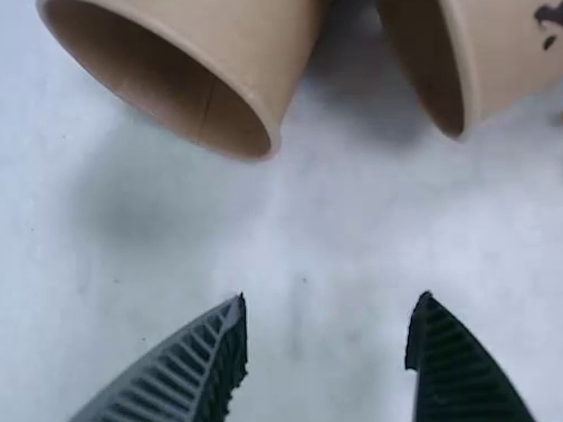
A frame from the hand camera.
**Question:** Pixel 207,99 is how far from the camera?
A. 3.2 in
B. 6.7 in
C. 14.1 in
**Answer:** B.

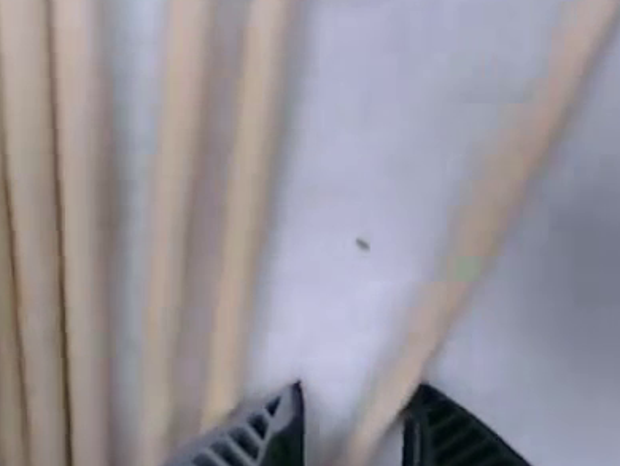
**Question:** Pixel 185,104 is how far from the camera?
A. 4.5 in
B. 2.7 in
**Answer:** A.

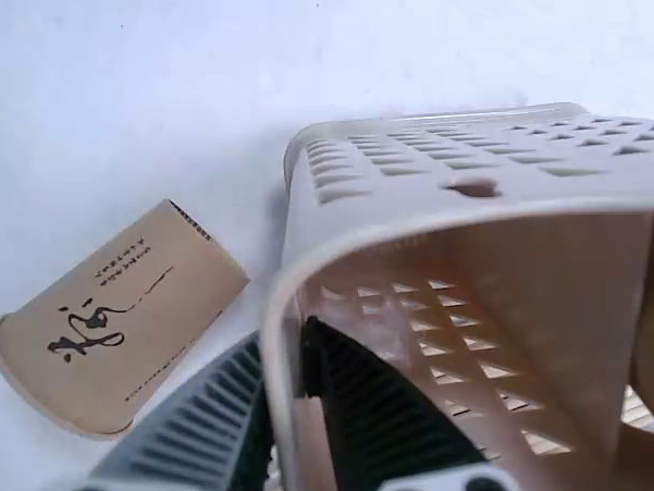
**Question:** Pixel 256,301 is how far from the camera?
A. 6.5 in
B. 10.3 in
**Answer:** B.

